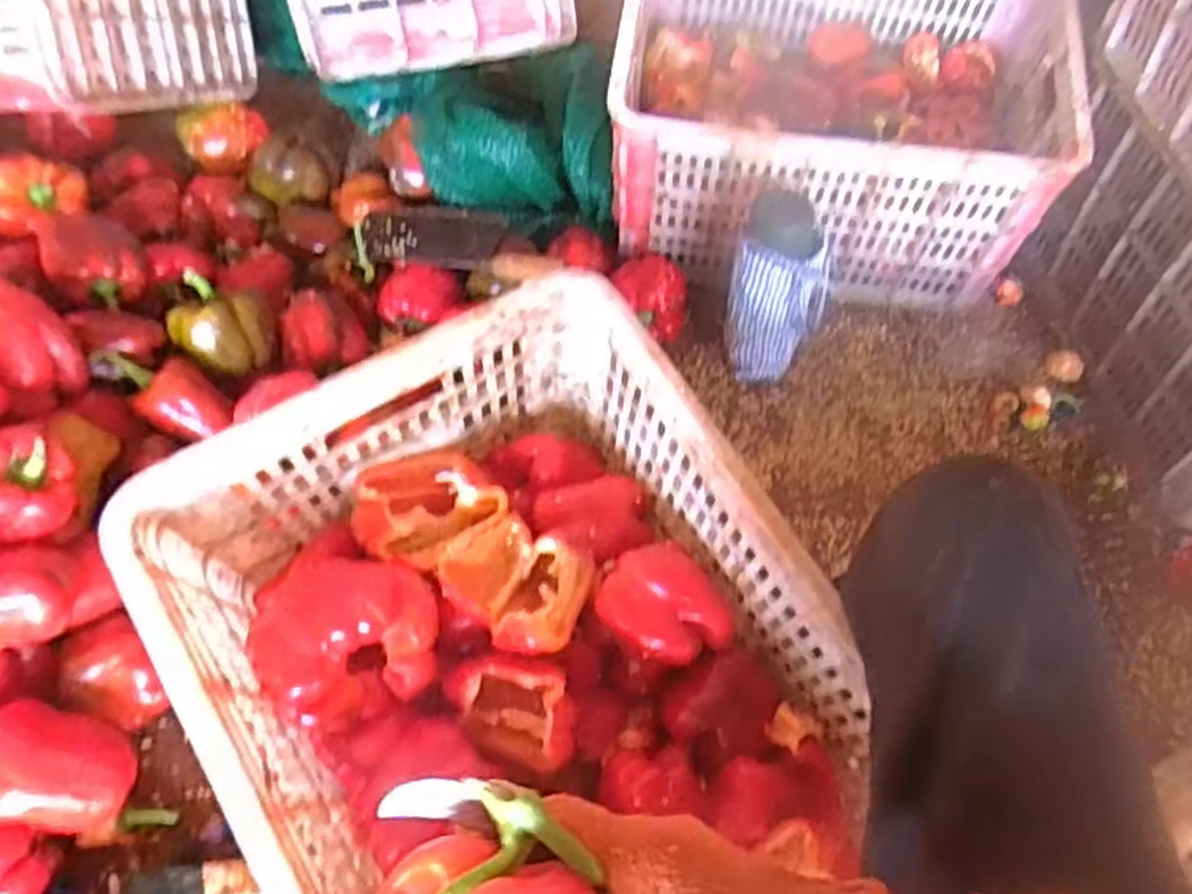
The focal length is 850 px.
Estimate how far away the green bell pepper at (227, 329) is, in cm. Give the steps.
Endpoints: (167, 312), (273, 353)
Actual size: about 12.5 cm
Size in pixels = sqrt((273 - 167)^2 + (353 - 312)^2) = 114 px
Depth = focal length * actual size / size in pixels = 850 * 12.5 / 114 = 93.2 cm
